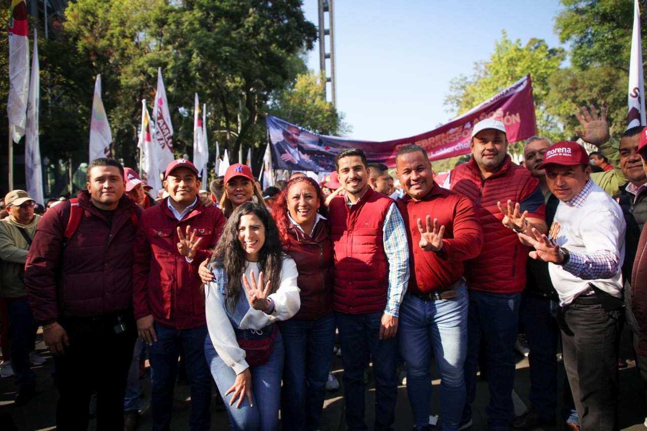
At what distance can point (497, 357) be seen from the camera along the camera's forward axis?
3176 millimetres

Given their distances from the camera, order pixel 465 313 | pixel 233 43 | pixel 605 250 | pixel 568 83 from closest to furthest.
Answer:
pixel 605 250
pixel 465 313
pixel 233 43
pixel 568 83

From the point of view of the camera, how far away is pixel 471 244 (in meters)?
2.80

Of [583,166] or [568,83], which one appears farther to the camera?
[568,83]

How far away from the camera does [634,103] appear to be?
199 inches

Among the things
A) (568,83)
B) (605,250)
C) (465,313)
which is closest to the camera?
(605,250)

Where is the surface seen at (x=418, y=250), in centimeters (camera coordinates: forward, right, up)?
(304, 65, -24)

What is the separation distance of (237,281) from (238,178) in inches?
56.6

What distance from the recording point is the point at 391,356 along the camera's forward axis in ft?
10.1

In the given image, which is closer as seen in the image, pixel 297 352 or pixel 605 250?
pixel 605 250

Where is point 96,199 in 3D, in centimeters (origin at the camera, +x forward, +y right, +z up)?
(317, -162, 12)

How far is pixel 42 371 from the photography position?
511 cm

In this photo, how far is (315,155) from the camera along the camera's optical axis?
7.96m

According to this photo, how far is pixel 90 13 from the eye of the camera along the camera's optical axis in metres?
26.6

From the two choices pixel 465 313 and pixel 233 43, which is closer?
pixel 465 313

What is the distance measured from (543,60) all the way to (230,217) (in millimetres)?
33624

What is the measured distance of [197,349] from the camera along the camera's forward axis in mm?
3158

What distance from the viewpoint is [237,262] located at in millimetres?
2834

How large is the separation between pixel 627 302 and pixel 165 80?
23.6 meters

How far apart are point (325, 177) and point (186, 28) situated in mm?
16497

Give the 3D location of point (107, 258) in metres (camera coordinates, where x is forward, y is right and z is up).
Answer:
(3.11, -1.51, -0.30)

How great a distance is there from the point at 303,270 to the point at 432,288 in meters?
0.88

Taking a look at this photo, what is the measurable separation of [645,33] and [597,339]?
90.1 feet
